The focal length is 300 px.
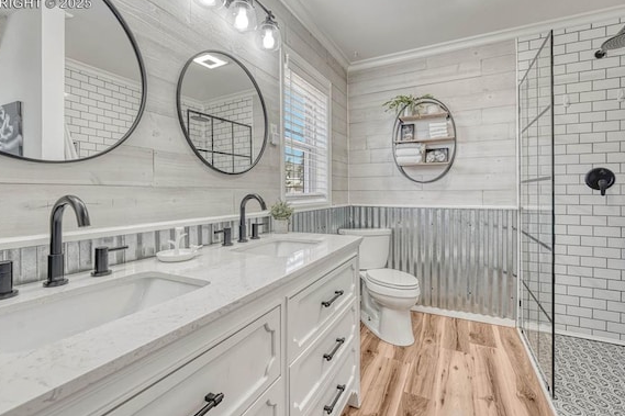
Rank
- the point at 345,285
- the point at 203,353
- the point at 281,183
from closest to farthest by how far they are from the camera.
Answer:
the point at 203,353, the point at 345,285, the point at 281,183

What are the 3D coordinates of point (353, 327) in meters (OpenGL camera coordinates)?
(0.21, -0.63, -1.60)

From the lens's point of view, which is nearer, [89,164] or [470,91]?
[89,164]

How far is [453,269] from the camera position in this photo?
2.82 m

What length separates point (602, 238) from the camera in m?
2.35

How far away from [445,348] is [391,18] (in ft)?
8.49

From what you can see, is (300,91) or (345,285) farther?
(300,91)

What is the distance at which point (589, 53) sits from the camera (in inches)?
94.8

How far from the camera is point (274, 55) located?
2.01m

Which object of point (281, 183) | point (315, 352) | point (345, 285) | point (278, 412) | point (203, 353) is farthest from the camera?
point (281, 183)

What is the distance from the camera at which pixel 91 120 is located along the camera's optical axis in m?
1.02

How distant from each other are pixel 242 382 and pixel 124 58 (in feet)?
3.89

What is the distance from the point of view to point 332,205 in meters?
2.86

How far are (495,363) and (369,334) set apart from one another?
0.88 meters

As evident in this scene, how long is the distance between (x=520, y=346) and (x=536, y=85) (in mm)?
1916

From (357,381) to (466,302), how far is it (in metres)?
1.61

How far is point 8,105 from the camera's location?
0.84 metres

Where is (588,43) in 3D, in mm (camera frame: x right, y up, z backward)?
(2180, 1304, -2420)

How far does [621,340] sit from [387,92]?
109 inches

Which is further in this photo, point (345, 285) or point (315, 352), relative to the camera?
point (345, 285)

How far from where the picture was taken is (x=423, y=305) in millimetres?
2940

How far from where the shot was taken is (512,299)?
2642 millimetres

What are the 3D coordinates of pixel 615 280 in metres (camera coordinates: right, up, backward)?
(2.28, -0.54, -2.32)
